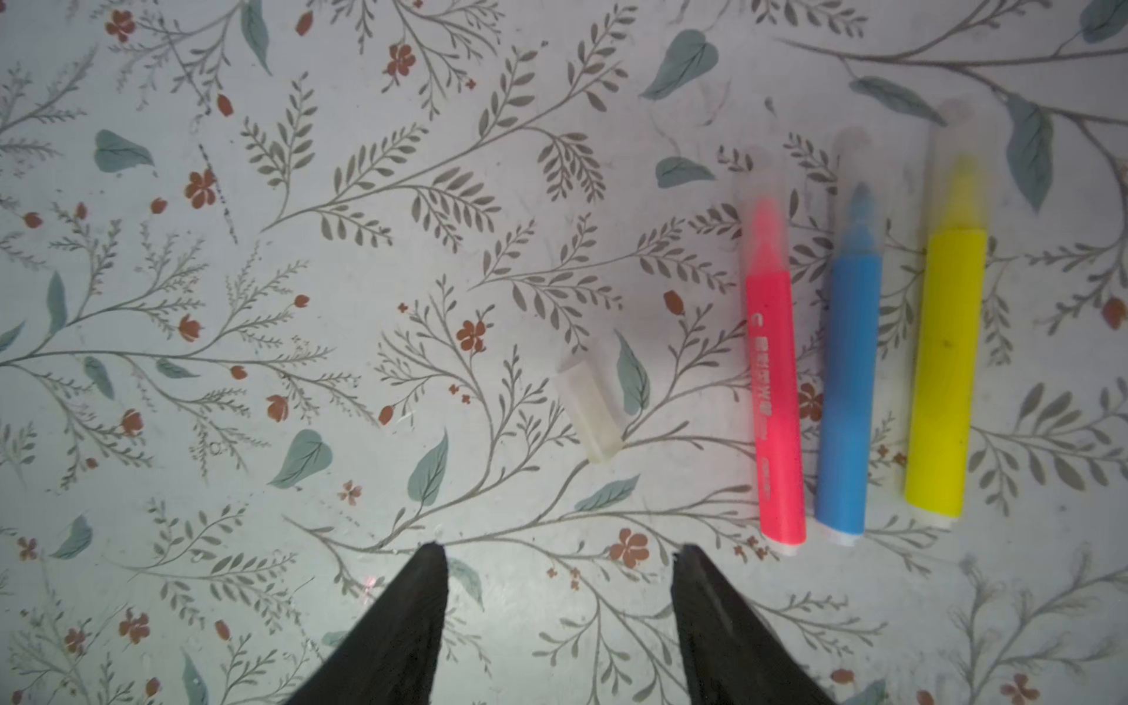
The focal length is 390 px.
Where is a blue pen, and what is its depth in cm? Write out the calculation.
Pixel: (848, 391)
Edges: (838, 538), (863, 181)
Apparent size = √((863 - 838)² + (538 - 181)²) = 358 px
Real size ≈ 12.2 cm
Depth = focal length · real size / apparent size = 390 · 12.2 / 358 = 13.3 cm
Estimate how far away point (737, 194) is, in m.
0.15
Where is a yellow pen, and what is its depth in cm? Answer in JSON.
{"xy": [943, 366], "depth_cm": 13.7}
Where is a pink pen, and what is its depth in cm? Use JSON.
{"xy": [774, 397], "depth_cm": 14.3}
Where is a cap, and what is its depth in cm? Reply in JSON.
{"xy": [589, 410], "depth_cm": 15.6}
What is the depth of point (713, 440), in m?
0.16
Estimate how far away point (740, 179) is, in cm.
15.4
